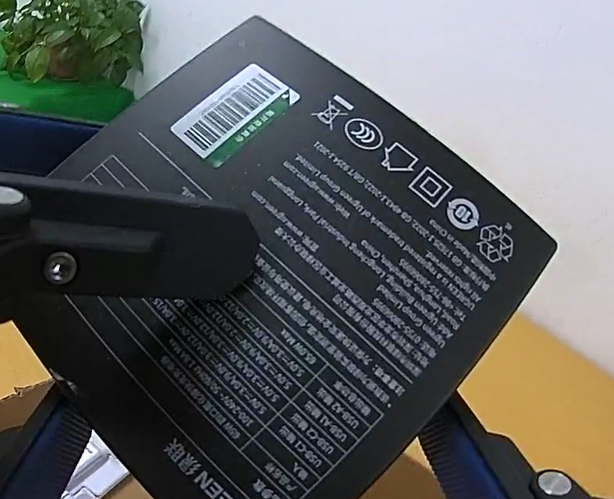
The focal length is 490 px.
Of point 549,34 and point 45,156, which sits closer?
point 45,156

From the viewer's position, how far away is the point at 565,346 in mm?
798

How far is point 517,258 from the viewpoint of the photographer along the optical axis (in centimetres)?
9.8

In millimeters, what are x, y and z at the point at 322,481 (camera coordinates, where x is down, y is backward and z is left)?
(44, -84, -4)

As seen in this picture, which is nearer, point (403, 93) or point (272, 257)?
point (272, 257)

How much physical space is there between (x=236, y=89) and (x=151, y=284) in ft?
0.19

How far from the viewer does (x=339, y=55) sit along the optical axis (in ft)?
2.95

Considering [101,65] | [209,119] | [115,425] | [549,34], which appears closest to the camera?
[115,425]

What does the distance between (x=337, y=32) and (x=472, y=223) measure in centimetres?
89.2

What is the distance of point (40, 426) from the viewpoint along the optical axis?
0.09 m

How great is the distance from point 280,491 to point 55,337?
0.188 ft

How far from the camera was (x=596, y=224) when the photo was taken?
72.5 cm

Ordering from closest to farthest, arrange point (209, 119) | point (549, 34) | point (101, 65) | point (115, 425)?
point (115, 425), point (209, 119), point (549, 34), point (101, 65)

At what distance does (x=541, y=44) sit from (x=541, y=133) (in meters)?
0.15

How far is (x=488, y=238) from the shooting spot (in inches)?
3.89

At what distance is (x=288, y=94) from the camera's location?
0.11m

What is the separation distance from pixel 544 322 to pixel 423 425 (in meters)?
0.85

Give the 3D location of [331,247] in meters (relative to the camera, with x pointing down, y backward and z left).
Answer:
(0.000, -0.098, -0.005)

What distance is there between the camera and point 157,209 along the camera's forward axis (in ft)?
0.25

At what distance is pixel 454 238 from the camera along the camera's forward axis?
0.10 meters

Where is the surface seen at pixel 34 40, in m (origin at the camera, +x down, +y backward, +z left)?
(-0.546, -1.020, 0.691)

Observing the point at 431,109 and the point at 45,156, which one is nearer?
the point at 45,156
